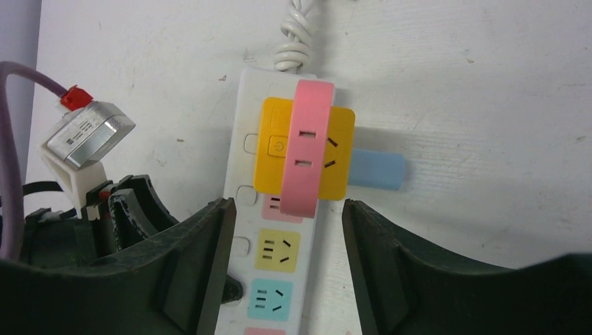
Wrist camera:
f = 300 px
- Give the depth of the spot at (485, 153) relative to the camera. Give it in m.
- It's roughly 0.217 m from the lens.
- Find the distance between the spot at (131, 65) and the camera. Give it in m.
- Roughly 0.415 m from the viewpoint.
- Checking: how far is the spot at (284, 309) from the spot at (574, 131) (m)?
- It comes to 0.244 m.
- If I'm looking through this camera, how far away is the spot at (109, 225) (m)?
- 0.204 m.
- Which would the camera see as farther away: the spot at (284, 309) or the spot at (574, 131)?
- It's the spot at (284, 309).
